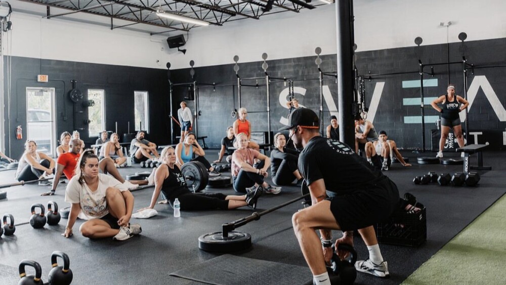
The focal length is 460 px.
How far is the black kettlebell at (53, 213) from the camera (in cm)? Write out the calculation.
Opposite edges: (53, 201), (53, 225)
Physical size ~ 23.9 cm
Size in pixels = 225 - 201 = 24 px
Depth = focal length * physical size / size in pixels = 460 * 23.9 / 24 = 458.1 cm
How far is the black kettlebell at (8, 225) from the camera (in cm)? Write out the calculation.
Opposite edges: (6, 213), (10, 236)
Physical size ~ 19.8 cm
Size in pixels = sqrt((10 - 6)**2 + (236 - 213)**2) = 23 px
Depth = focal length * physical size / size in pixels = 460 * 19.8 / 23 = 396.0 cm
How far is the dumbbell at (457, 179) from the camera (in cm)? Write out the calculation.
Opposite edges: (450, 180), (464, 180)
Physical size ~ 17.5 cm
Size in pixels = 464 - 450 = 14 px
Depth = focal length * physical size / size in pixels = 460 * 17.5 / 14 = 575.0 cm
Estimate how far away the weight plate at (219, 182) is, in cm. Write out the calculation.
Opposite edges: (208, 182), (231, 182)
Physical size ~ 33.8 cm
Size in pixels = 231 - 208 = 23 px
Depth = focal length * physical size / size in pixels = 460 * 33.8 / 23 = 676.0 cm
